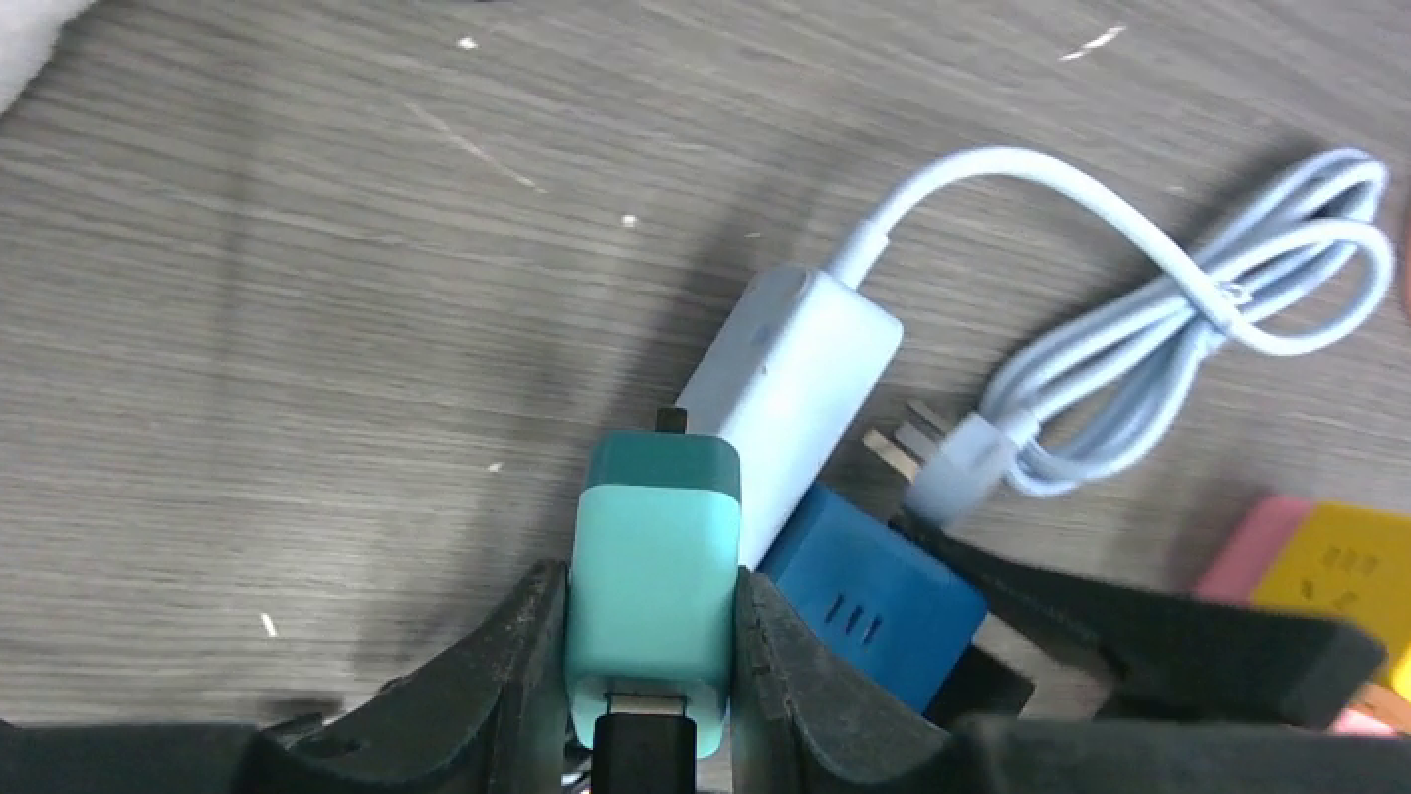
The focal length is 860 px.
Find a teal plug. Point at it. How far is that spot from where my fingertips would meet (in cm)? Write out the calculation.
Where the fingertips would meet: pixel (642, 586), depth ~ 14.9 cm
Teal plug: pixel (653, 576), depth ~ 13.3 cm
Ahead = object depth - fingertip depth = 13.3 - 14.9 = -1.6 cm
Right of the fingertips ~ 0.2 cm
Down from the fingertips ~ -0.3 cm
Straight-line distance = sqrt(ahead**2 + right**2 + down**2) = sqrt((-1.6)**2 + 0.2**2 + (-0.3)**2) = 1.6 cm
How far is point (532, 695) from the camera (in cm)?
10.4
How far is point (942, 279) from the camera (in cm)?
26.3
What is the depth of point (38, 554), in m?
0.194
